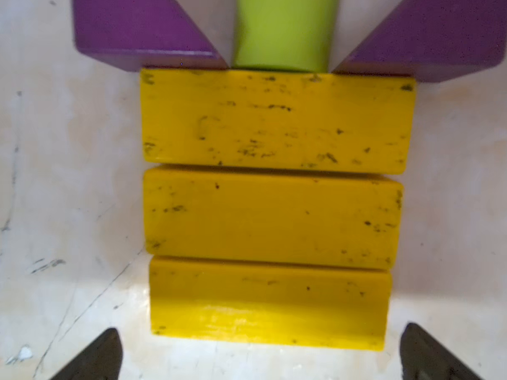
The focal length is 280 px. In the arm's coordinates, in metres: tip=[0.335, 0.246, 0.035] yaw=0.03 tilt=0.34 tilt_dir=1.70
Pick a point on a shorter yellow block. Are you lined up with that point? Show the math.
Shorter yellow block: pixel (212, 300)
Spot straight below the gripper: (255, 332)
Error right in the image ≈ -0.017 m
Error up in the image ≈ 0.011 m
Image right, in the arm's axes = (cos(yaw), sin(yaw)) = (cos(0.03), sin(0.03)) = (1.000, 0.030)
Image up, in the arm's axes = (-sin(yaw), cos(yaw)) = (-0.030, 1.000)
Move = error right · image right + error up · image up = -0.017 · (1.000, 0.030) + 0.011 · (-0.030, 1.000) = (-0.017, 0.010) m
New position = tip + move = (0.335, 0.246) + (-0.017, 0.010) = (0.318, 0.256) m
Distance to move = √((-0.017)² + 0.010²) = 0.01972 m
Lined up (within 0.02 m)? 0.01972 < 0.02, so yes
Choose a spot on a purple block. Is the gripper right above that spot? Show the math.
Purple block: pixel (441, 38)
Spot straight below the gripper: (255, 332)
Error right in the image ≈ 0.050 m
Error up in the image ≈ 0.090 m
Image right, in the arm's axes = (cos(yaw), sin(yaw)) = (cos(0.03), sin(0.03)) = (1.000, 0.030)
Image up, in the arm's axes = (-sin(yaw), cos(yaw)) = (-0.030, 1.000)
Move = error right · image right + error up · image up = 0.050 · (1.000, 0.030) + 0.090 · (-0.030, 1.000) = (0.047, 0.091) m
New position = tip + move = (0.335, 0.246) + (0.047, 0.091) = (0.382, 0.337) m
Distance to move = √(0.047² + 0.091²) = 0.102 m
Lined up (within 0.02 m)? 0.102 ≥ 0.02, so no
